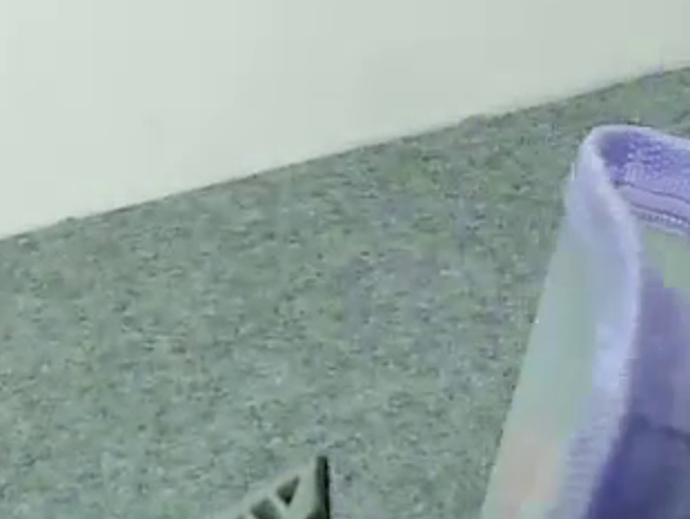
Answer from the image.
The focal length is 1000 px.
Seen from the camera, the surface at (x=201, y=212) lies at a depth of 50 cm.
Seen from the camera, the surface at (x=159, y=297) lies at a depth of 45 cm.
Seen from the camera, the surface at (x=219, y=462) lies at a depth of 38 cm.
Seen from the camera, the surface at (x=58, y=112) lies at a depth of 47 cm.
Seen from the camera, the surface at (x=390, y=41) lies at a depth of 50 cm.
